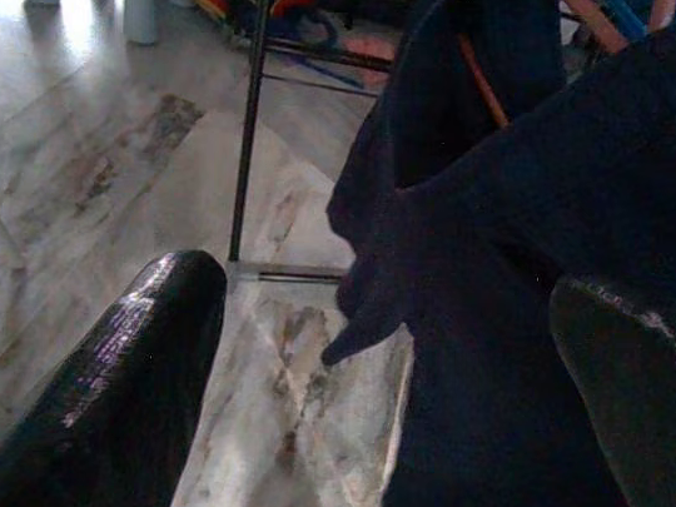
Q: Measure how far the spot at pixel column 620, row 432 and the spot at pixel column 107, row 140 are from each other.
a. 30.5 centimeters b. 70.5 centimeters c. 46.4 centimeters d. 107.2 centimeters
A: d.
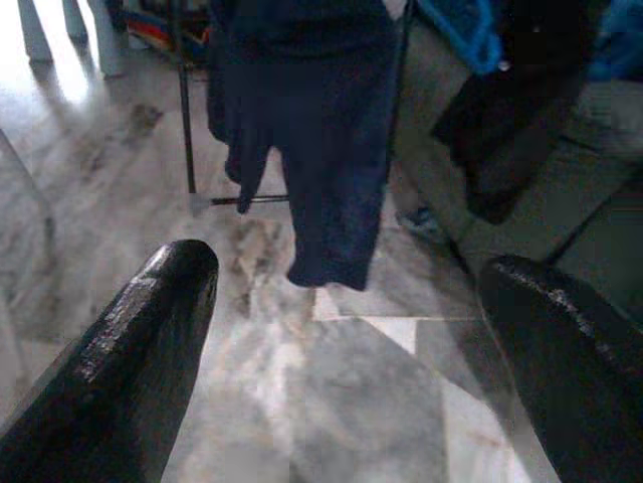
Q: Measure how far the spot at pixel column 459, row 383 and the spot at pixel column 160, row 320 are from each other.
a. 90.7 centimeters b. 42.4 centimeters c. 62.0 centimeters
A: a.
